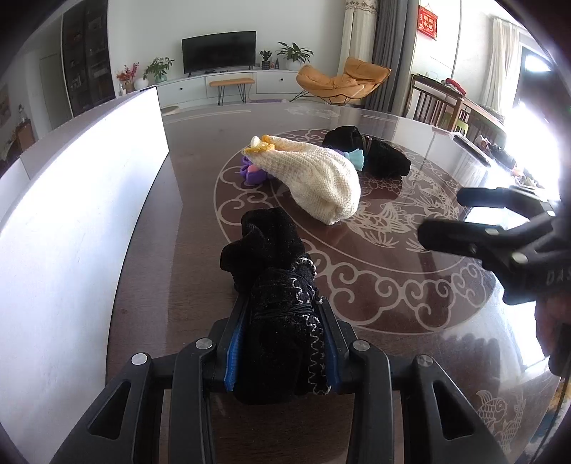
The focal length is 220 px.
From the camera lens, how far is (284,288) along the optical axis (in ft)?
0.322

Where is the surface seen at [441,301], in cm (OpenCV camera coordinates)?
(12.9, 4.3, 13.9)

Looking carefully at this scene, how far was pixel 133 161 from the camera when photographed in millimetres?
162

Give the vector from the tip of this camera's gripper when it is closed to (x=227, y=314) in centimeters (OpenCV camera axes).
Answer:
(-3.2, 0.7, 0.0)

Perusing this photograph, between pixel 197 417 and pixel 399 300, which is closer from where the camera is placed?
pixel 197 417

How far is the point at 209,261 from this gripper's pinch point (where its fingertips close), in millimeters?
62

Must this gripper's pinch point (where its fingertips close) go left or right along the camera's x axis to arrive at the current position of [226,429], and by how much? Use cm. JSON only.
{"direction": "left", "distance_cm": 2.9}

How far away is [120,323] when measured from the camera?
11.7 centimetres

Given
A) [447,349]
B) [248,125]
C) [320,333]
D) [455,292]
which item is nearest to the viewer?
[320,333]

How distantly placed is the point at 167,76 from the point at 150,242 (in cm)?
298.9

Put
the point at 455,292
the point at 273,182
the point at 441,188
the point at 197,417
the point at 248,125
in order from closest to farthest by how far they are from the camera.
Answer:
the point at 197,417 → the point at 455,292 → the point at 273,182 → the point at 441,188 → the point at 248,125

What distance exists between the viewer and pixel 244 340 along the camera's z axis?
8.6cm

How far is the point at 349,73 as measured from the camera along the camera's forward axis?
172.7 centimetres

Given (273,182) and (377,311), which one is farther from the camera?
(273,182)

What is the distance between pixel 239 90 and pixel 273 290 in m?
2.765

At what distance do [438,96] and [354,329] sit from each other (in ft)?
8.475

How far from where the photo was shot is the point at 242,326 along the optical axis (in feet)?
0.292

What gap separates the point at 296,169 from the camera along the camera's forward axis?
16.5 centimetres

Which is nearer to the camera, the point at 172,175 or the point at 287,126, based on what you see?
the point at 172,175

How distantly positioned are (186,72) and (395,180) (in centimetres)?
292.0

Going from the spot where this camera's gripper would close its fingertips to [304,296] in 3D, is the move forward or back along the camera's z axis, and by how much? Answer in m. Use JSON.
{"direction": "back", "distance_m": 0.032}

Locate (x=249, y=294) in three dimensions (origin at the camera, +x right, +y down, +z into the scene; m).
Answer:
(-0.015, 0.023, 0.109)

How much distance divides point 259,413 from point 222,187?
0.643 ft

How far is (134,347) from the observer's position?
0.358 ft

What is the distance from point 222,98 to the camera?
2.104 meters

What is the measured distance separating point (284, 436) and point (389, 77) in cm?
286.5

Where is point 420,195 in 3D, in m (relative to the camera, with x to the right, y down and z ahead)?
(0.175, -0.066, 0.229)
